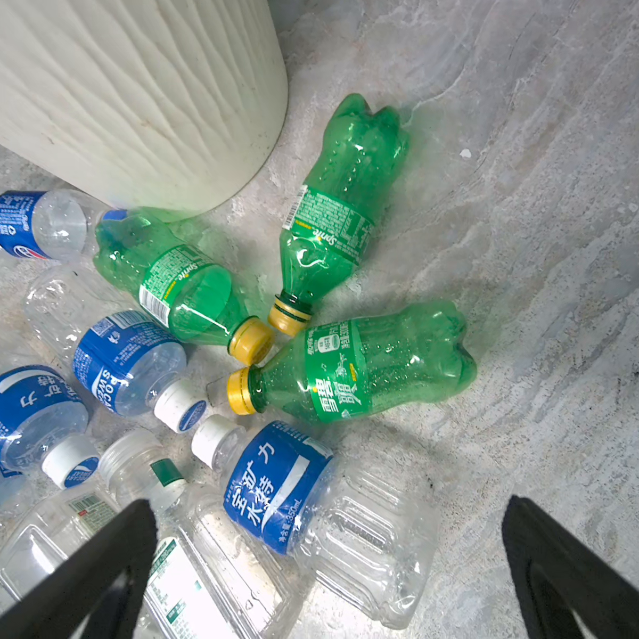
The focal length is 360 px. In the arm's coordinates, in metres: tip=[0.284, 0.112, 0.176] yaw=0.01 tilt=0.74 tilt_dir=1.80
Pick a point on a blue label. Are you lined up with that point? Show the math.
Blue label: at (283, 462)
Where the gripper would land if lowered straight down: (369, 451)
Gap right in the picture ≈ -0.047 m
Gap up in the picture ≈ -0.002 m
Picture right, in the arm's axes = (cos(yaw), sin(yaw)) = (cos(0.01), sin(0.01)) = (1.000, 0.010)
Picture up, in the arm's axes = (-sin(yaw), cos(yaw)) = (-0.010, 1.000)
Move = gap right × picture right + gap up × picture up = -0.047 × (1.000, 0.010) + (-0.002) × (-0.010, 1.000) = (-0.047, -0.002) m
Goal = tip + move = (0.284, 0.112) + (-0.047, -0.002) = (0.237, 0.110) m
Length of the move = √((-0.047)² + (-0.002)²) = 0.047 m
Lined up (within 0.02 m)? 0.047 ≥ 0.02, so no
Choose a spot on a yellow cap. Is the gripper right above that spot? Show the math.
Yellow cap: at (254, 336)
Where the gripper would land if lowered straight down: (369, 451)
Gap right in the picture ≈ -0.073 m
Gap up in the picture ≈ 0.073 m
Picture right, in the arm's axes = (cos(yaw), sin(yaw)) = (cos(0.01), sin(0.01)) = (1.000, 0.010)
Picture up, in the arm's axes = (-sin(yaw), cos(yaw)) = (-0.010, 1.000)
Move = gap right × picture right + gap up × picture up = -0.073 × (1.000, 0.010) + 0.073 × (-0.010, 1.000) = (-0.074, 0.072) m
Goal = tip + move = (0.284, 0.112) + (-0.074, 0.072) = (0.210, 0.184) m
Length of the move = √((-0.074)² + 0.072²) = 0.103 m
Lined up (within 0.02 m)? 0.103 ≥ 0.02, so no
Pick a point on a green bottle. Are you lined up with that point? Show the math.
Green bottle: at (339, 205)
Where the gripper would land if lowered straight down: (369, 451)
Gap right in the picture ≈ -0.012 m
Gap up in the picture ≈ 0.149 m
Picture right, in the arm's axes = (cos(yaw), sin(yaw)) = (cos(0.01), sin(0.01)) = (1.000, 0.010)
Picture up, in the arm's axes = (-sin(yaw), cos(yaw)) = (-0.010, 1.000)
Move = gap right × picture right + gap up × picture up = -0.012 × (1.000, 0.010) + 0.149 × (-0.010, 1.000) = (-0.013, 0.149) m
Goal = tip + move = (0.284, 0.112) + (-0.013, 0.149) = (0.271, 0.261) m
Length of the move = √((-0.013)² + 0.149²) = 0.150 m
Lined up (within 0.02 m)? 0.150 ≥ 0.02, so no
